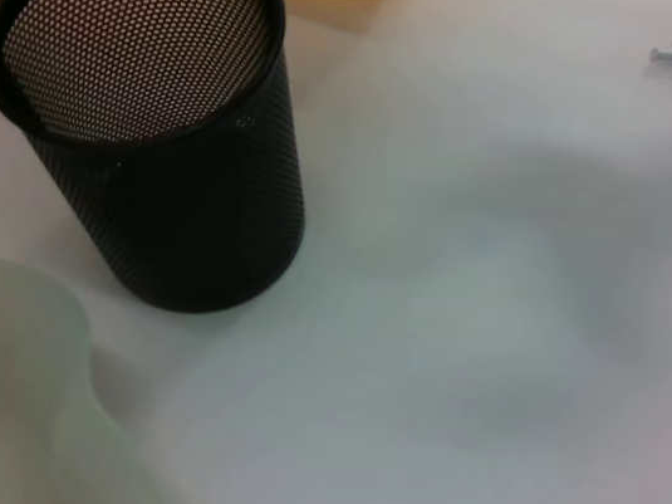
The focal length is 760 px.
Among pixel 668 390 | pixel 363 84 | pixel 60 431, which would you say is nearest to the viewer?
pixel 60 431

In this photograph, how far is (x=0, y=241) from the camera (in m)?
0.296

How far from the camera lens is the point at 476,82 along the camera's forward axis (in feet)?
1.072

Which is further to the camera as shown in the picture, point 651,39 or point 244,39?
point 651,39

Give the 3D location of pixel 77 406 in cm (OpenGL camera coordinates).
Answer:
(-7.4, -4.4, -21.5)

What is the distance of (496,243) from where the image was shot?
0.947 ft

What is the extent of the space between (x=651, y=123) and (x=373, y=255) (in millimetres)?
125

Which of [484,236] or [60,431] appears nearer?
[60,431]

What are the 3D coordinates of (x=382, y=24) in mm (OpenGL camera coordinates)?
(20, 101, -344)

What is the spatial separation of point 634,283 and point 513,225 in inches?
1.85

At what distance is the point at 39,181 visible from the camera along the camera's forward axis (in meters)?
0.309

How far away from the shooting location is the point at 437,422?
25.6 cm

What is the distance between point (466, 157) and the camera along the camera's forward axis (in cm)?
30.8

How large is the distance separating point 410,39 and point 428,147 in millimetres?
58

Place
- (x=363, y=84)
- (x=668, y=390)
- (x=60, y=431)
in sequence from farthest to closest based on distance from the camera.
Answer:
(x=363, y=84), (x=668, y=390), (x=60, y=431)

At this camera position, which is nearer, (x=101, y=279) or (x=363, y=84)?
(x=101, y=279)

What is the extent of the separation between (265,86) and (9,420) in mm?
141

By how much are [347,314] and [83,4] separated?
0.134 meters

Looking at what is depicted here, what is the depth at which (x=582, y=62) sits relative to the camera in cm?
33.0

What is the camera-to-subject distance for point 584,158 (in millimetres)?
306

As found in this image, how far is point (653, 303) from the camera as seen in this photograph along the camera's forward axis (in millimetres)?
274

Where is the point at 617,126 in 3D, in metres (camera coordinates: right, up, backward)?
(0.112, 0.050, -0.313)

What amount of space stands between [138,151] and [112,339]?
105 mm
